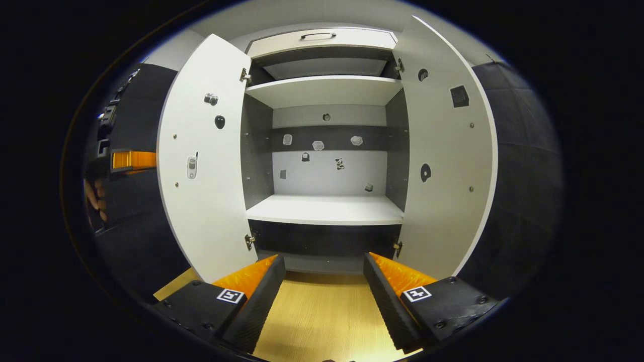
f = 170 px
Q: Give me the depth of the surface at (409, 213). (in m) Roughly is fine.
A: ~0.36 m
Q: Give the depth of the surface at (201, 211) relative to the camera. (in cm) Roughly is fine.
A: ~28 cm
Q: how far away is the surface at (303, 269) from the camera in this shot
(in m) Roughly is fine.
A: ~0.45 m
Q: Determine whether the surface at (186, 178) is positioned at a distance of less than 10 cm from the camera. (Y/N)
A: N
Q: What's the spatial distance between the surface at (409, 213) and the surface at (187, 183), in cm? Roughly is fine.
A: ~50 cm
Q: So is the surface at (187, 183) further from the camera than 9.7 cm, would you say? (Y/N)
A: Y
